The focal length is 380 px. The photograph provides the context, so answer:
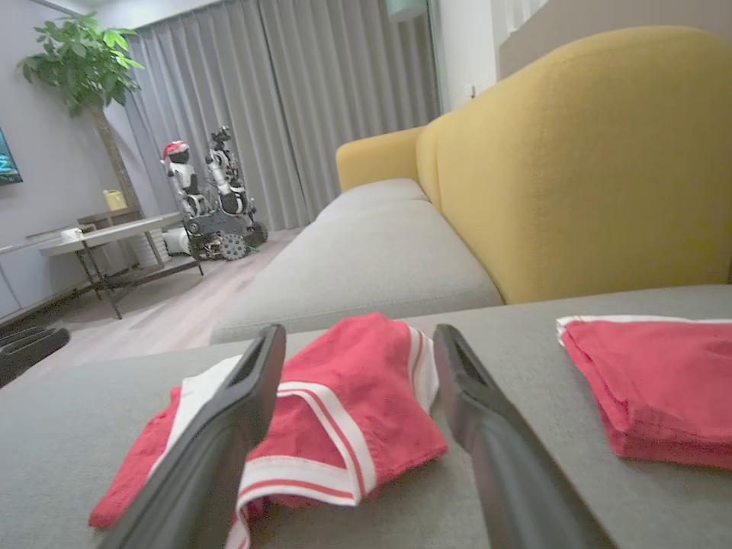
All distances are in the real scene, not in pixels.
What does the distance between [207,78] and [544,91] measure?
3869 mm

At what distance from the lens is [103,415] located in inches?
15.10

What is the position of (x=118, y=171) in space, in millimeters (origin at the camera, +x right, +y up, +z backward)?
(-2107, 881, -3187)

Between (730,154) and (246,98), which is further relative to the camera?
(246,98)

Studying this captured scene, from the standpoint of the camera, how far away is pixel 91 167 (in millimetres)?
3102

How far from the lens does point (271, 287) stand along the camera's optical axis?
31.53 inches

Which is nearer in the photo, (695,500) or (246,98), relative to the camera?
(695,500)

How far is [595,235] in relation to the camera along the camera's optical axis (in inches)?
22.00

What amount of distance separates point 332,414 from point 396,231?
0.871 m

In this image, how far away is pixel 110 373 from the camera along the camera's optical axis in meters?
0.500

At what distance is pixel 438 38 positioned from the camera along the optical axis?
315.1 centimetres

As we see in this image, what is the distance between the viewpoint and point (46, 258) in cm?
219.1

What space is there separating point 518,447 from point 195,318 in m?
1.970

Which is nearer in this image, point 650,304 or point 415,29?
point 650,304

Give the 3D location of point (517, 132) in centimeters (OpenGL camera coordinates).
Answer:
(22.5, 21.1, -58.2)

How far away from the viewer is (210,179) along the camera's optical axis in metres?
2.999

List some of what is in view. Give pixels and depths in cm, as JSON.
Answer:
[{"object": "yellow backrest", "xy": [589, 160], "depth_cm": 52.8}, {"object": "folded garment", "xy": [705, 390], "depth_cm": 22.3}]

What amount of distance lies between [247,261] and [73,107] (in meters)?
1.860
